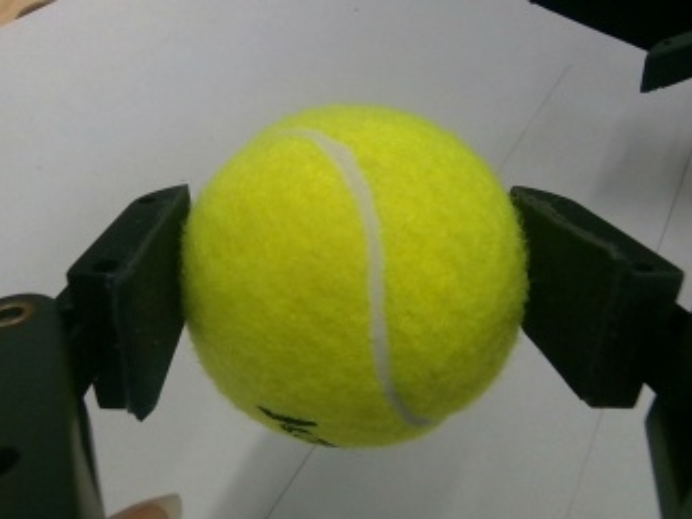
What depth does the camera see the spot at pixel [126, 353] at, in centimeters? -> 7.6 centimeters.
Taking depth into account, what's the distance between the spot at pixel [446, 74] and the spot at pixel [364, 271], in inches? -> 11.1 inches.
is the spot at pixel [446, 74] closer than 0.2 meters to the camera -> No.
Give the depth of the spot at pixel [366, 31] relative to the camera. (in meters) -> 0.332 meters.
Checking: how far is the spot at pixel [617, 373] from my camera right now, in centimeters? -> 8.5 centimeters.
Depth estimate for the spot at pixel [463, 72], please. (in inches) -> 12.7 inches.
